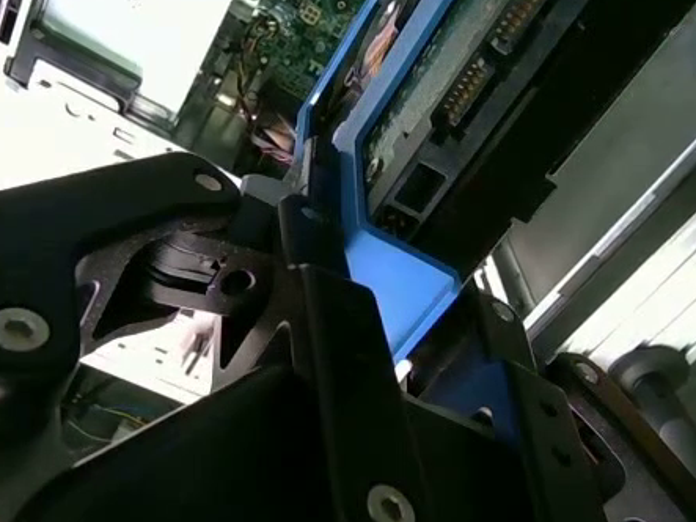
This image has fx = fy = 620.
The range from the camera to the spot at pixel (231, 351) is four inches.
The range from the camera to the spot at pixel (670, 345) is twenty-four inches.
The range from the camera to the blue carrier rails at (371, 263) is five inches.
